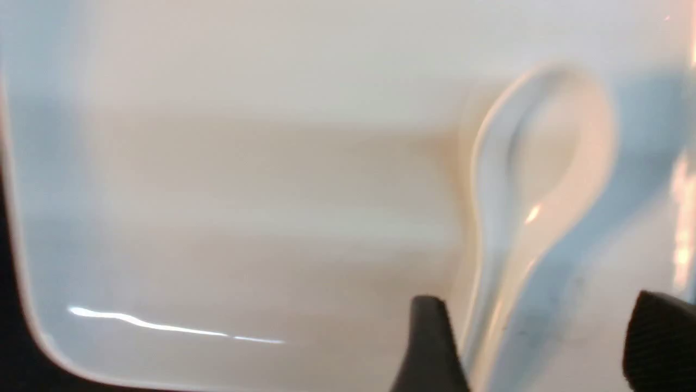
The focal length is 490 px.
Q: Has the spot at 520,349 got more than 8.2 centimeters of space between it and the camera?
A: yes
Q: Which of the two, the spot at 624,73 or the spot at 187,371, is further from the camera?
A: The spot at 187,371 is farther.
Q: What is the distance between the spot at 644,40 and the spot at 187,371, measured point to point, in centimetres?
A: It's about 19.7 centimeters.
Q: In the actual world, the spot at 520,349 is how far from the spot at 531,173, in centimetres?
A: Best guess: 6.5 centimeters.
